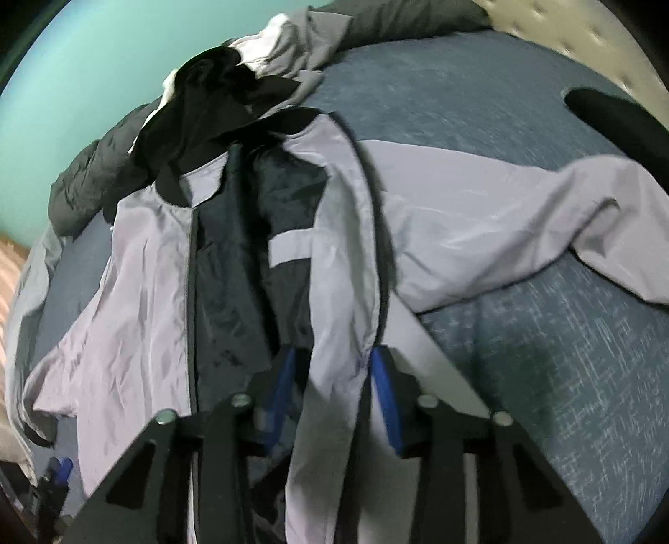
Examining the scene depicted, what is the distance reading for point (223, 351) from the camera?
0.179 m

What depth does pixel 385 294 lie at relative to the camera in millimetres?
149

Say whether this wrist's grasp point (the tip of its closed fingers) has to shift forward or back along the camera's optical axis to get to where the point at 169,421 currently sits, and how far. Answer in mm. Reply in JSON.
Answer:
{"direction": "back", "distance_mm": 68}

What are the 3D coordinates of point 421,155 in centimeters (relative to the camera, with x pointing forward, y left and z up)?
(21.2, -8.3, 12.3)

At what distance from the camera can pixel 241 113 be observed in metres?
0.329

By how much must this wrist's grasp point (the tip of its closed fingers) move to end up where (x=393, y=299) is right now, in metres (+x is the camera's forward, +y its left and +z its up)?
(0.020, -0.034, 0.028)

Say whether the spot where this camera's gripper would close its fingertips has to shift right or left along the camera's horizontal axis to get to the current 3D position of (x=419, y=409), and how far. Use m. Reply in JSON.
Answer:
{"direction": "right", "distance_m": 0.027}

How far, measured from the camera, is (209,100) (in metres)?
0.323

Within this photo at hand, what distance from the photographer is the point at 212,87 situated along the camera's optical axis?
0.317m

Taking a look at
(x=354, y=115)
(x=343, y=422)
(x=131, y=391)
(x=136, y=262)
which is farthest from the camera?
(x=354, y=115)

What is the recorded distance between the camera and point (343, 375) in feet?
0.398

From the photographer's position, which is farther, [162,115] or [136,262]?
[162,115]

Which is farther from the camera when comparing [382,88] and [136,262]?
[382,88]

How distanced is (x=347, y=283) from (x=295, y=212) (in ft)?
0.307

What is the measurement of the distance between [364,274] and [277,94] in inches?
16.20

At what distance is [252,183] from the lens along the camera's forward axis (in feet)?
0.783

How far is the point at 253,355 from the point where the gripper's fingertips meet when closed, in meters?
0.070

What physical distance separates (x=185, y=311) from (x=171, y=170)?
23.7 centimetres

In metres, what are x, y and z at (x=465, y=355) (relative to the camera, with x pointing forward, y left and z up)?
(0.146, -0.084, -0.045)

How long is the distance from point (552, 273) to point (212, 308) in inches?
10.76

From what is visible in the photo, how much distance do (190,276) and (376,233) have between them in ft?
0.591

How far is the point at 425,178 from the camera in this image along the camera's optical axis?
0.194 m

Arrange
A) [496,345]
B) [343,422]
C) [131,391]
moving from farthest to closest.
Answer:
[131,391] > [496,345] > [343,422]

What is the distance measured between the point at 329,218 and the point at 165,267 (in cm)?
18.8

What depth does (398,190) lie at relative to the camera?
0.623 ft

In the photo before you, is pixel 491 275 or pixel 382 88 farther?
pixel 382 88

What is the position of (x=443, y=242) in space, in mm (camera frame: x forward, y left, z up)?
(152, -70, 28)
